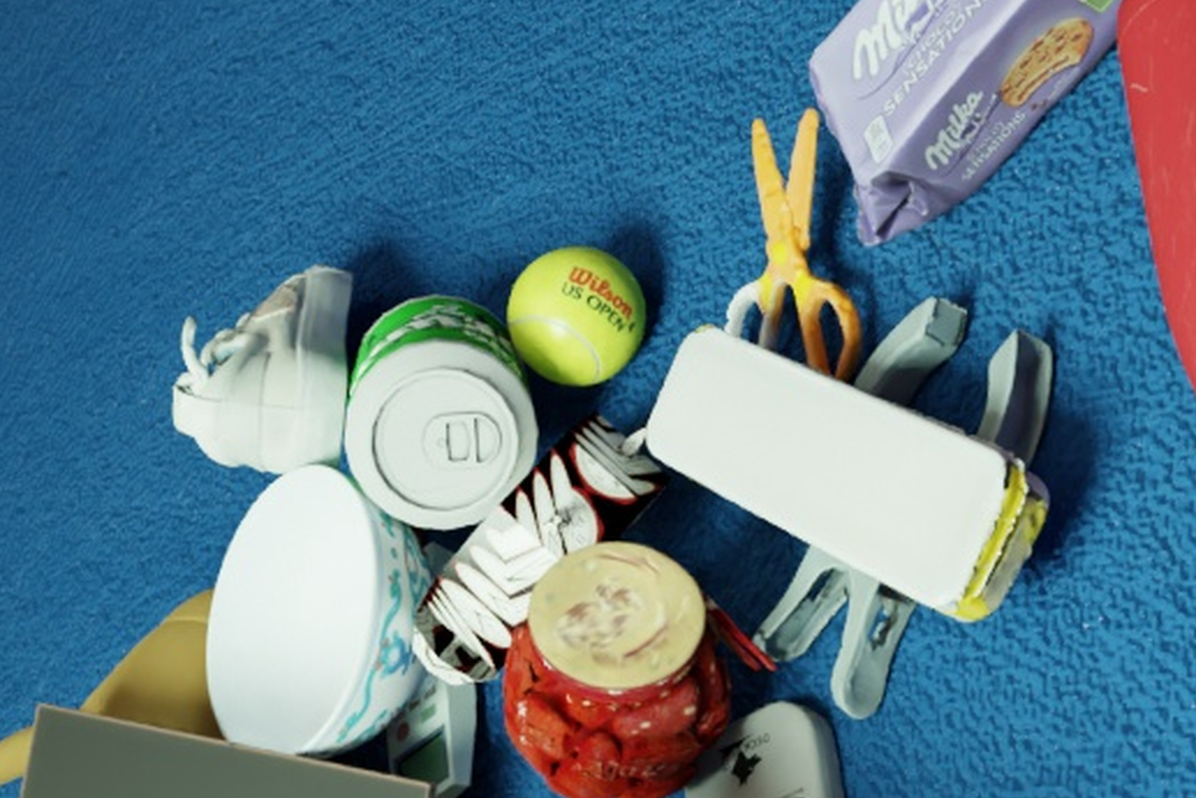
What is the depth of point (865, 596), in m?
0.844
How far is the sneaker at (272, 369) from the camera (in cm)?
112.1
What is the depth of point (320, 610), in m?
0.985
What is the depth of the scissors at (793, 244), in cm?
92.0
